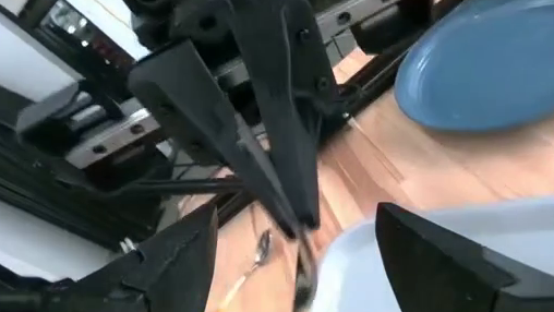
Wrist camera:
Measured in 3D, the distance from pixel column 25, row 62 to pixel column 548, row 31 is 357cm.
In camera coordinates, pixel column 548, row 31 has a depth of 42cm.
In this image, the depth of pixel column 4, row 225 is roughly 264cm.
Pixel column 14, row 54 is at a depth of 288cm.
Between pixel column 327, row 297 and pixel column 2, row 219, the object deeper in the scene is pixel column 2, row 219.
